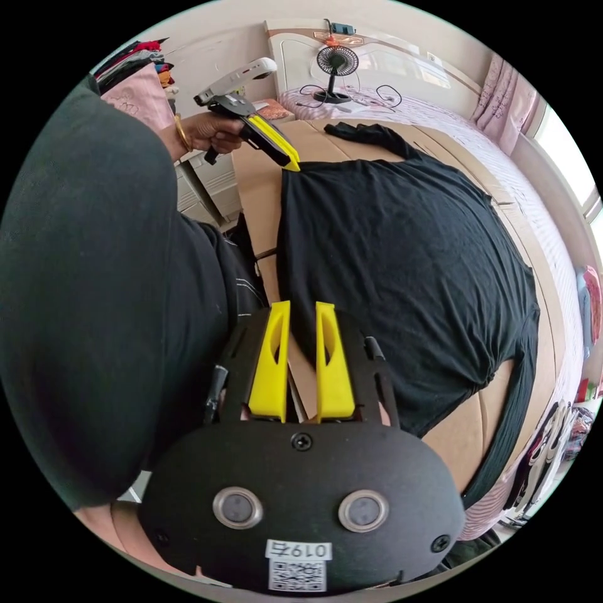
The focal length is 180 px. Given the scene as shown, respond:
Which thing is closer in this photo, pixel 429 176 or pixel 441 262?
pixel 441 262

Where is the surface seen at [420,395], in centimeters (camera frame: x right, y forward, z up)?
(15.8, 19.0, -12.0)

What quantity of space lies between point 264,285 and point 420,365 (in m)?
0.252

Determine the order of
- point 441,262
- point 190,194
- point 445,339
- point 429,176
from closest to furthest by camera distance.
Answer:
point 445,339
point 441,262
point 429,176
point 190,194

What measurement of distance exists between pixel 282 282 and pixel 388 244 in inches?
6.95

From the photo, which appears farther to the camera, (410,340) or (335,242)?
(335,242)

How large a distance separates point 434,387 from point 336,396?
227 mm

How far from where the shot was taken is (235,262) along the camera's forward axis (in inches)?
9.84

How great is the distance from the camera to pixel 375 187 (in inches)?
11.07

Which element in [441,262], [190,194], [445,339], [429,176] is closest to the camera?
[445,339]

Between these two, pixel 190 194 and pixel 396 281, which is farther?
pixel 190 194

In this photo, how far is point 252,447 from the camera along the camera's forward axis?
42mm

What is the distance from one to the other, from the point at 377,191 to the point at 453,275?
0.676ft

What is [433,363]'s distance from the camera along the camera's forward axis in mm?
201

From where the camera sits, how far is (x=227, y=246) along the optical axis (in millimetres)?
239

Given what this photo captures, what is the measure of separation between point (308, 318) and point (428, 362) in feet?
0.595

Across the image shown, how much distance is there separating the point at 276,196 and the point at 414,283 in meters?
0.298

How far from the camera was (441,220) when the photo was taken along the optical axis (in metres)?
0.263

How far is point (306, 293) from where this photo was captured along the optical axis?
242mm

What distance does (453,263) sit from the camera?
0.237m

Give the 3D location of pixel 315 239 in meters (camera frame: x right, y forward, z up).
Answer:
(0.017, 0.263, 0.104)

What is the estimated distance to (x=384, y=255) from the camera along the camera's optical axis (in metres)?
0.247

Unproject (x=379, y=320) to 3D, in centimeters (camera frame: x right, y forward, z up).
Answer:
(10.1, 22.5, -1.8)
